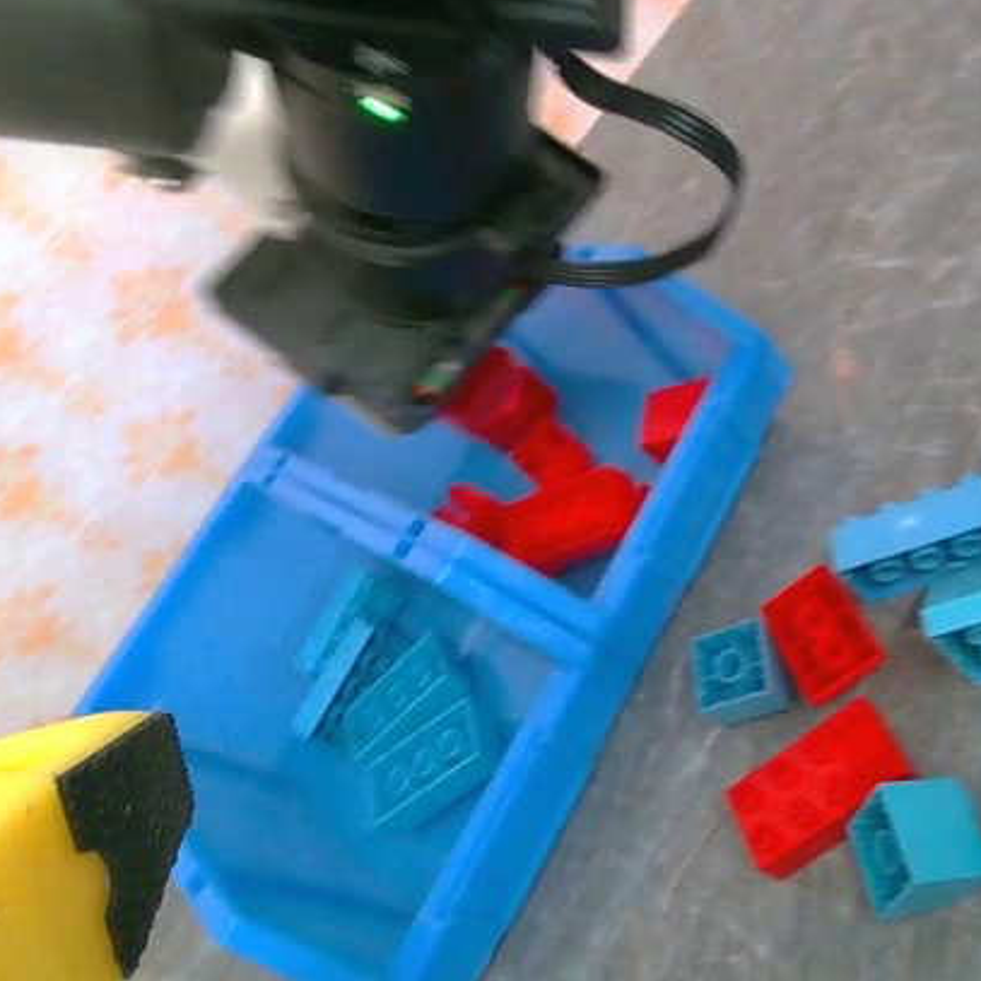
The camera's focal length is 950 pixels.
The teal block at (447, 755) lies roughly 37 centimeters from the fingertips.
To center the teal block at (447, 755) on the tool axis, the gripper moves 9 centimeters left and 26 centimeters down.
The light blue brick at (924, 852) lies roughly 24 centimeters from the fingertips.
